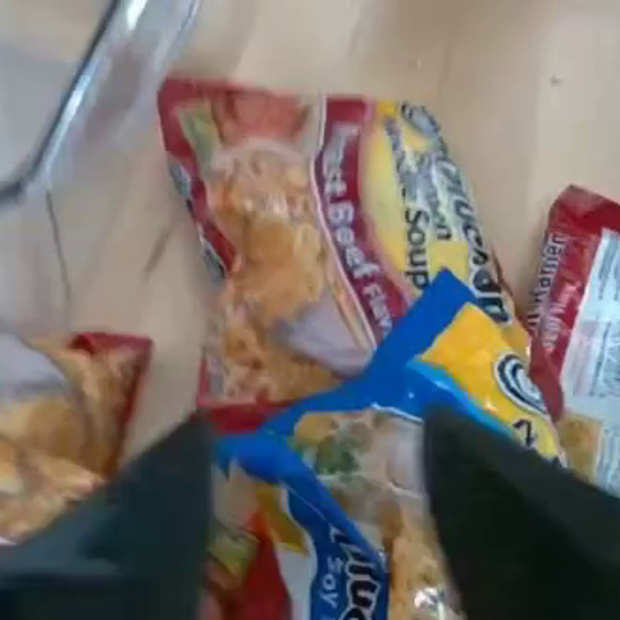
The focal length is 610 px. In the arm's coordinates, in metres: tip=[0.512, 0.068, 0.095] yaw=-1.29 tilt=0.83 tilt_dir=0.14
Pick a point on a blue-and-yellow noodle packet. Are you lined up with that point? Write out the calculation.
Blue-and-yellow noodle packet: pixel (328, 458)
Where the gripper would land if it went straight down: (275, 488)
Error right in the picture ≈ 0.012 m
Error up in the picture ≈ 0.007 m
Picture right, in the arm's axes = (cos(yaw), sin(yaw)) = (cos(-1.29), sin(-1.29)) = (0.277, -0.961)
Picture up, in the arm's axes = (-sin(yaw), cos(yaw)) = (0.961, 0.277)
Move = error right × picture right + error up × picture up = 0.012 × (0.277, -0.961) + 0.007 × (0.961, 0.277) = (0.010, -0.010) m
New position = tip + move = (0.512, 0.068) + (0.010, -0.010) = (0.522, 0.058) m
Length of the move = √(0.010² + (-0.010)²) = 0.014 m
Lined up (within 0.02 m)? 0.014 < 0.02, so yes
